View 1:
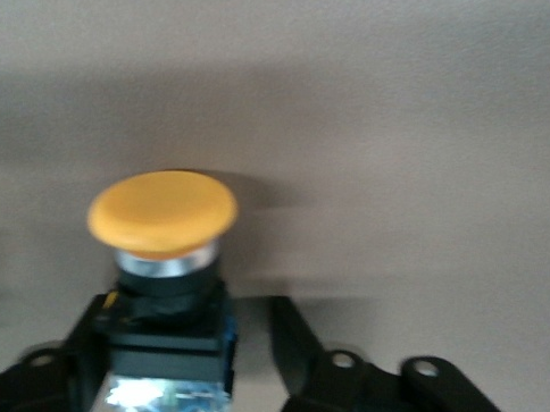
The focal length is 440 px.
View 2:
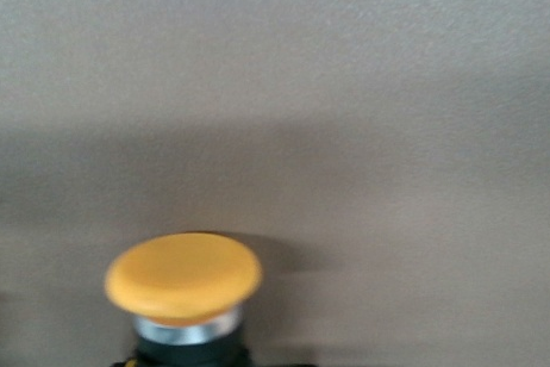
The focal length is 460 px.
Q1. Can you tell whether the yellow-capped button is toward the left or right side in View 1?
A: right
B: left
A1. B: left

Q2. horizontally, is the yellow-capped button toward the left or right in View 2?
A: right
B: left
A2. B: left

